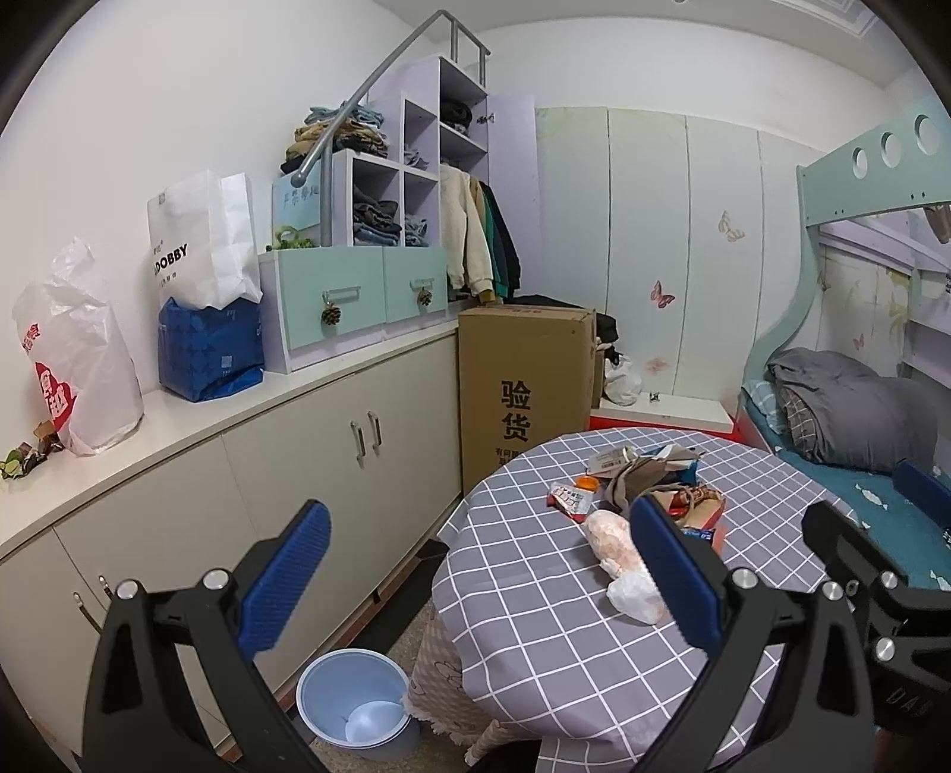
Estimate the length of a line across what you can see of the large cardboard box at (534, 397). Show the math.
Physical size ≈ 46.7 cm
Endpoints: (460, 399), (591, 397)
Apparent size = √((591 - 460)² + (399 - 397)²) = 131 px
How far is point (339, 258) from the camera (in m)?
0.856
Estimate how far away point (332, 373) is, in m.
0.782
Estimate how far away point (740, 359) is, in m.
1.462
